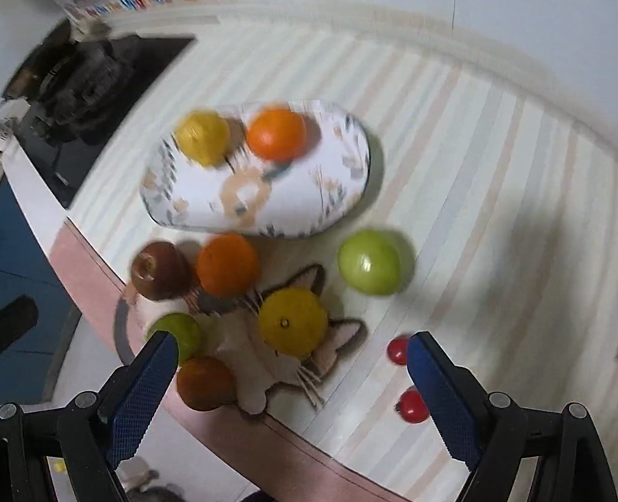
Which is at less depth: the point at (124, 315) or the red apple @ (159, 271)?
red apple @ (159, 271)
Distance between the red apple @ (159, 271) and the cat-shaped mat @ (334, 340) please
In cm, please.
18.2
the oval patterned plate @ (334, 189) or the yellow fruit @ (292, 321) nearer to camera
yellow fruit
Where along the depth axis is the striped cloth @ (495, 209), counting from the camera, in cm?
27.6
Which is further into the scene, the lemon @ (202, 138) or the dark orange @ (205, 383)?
lemon
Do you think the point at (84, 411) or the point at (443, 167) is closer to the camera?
point at (84, 411)
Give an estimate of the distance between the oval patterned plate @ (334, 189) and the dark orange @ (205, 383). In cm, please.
22.3
